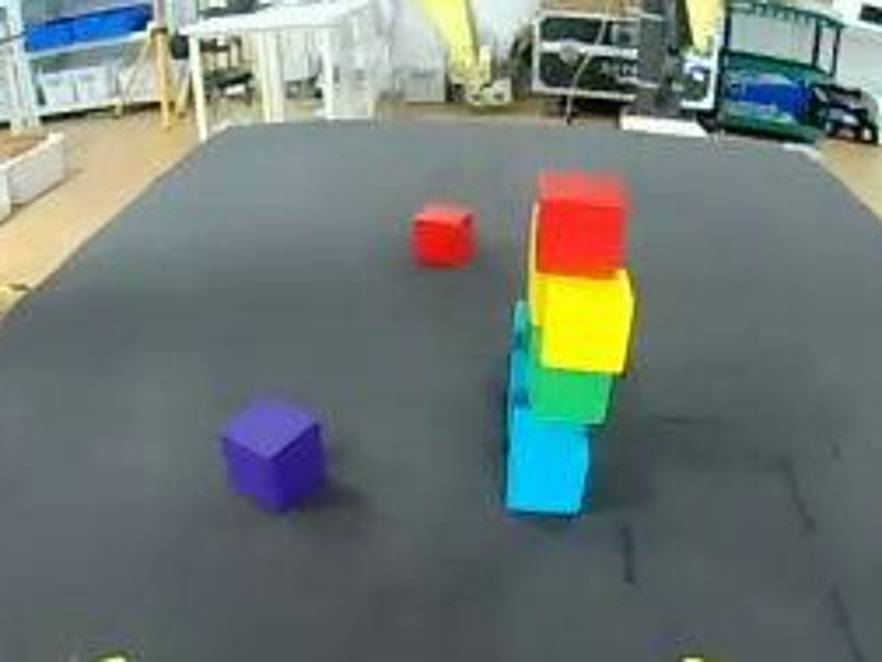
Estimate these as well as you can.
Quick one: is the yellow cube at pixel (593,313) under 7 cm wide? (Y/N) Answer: Y
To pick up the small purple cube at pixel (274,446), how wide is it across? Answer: around 4.0 cm
